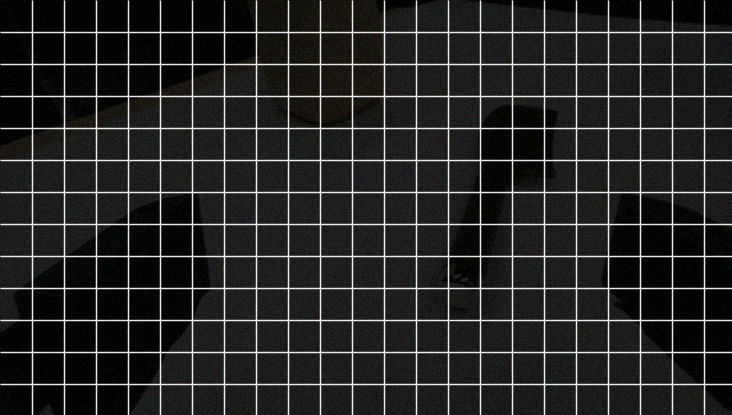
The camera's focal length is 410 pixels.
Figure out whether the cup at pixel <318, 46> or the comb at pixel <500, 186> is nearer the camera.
the comb

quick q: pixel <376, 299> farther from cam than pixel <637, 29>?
no

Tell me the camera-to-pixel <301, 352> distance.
6.9 in

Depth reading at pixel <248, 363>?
6.8 in

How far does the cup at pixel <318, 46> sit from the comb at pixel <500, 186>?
6.5 in

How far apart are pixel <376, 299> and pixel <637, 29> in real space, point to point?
19.6 in

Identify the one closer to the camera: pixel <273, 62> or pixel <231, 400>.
pixel <231, 400>

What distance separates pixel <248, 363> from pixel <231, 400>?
0.6 in

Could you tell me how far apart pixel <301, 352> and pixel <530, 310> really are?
4.1 in

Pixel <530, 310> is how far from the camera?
7.2 in

